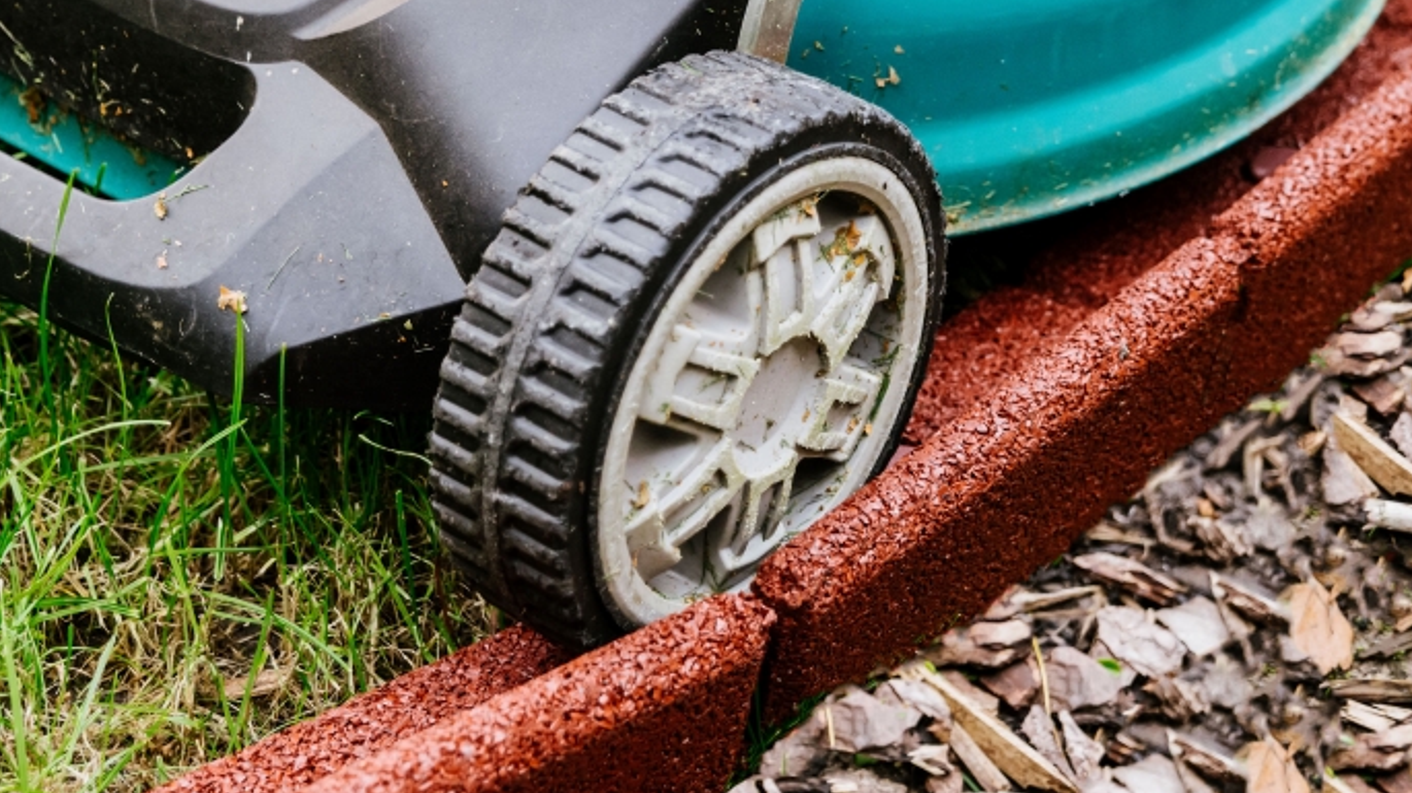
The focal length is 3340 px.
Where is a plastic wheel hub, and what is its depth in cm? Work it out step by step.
Position in the image: (761, 384)
Endpoints: (625, 610), (885, 169)
Apparent span = sqrt((885 - 625)^2 + (610 - 169)^2) = 512 px
Physical span ≈ 14.5 cm
Distance = focal length * physical span / apparent span = 3340 * 14.5 / 512 = 94.6 cm
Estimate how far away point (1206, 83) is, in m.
1.13
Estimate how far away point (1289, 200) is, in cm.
107.5
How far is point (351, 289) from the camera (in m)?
0.93
